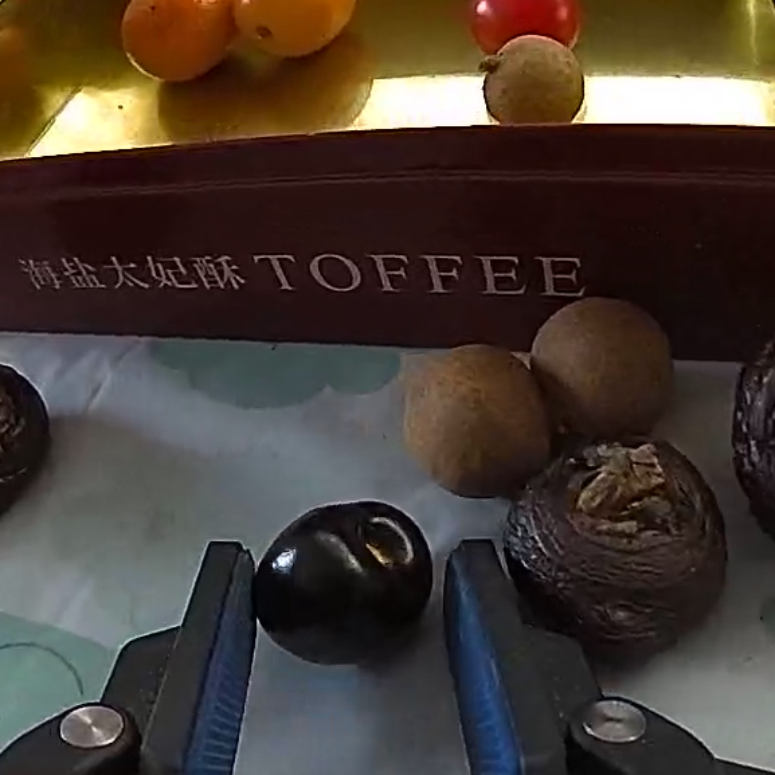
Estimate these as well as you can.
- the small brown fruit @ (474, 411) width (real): 2 cm.
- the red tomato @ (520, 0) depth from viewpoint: 20 cm.
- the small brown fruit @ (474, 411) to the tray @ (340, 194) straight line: 4 cm.
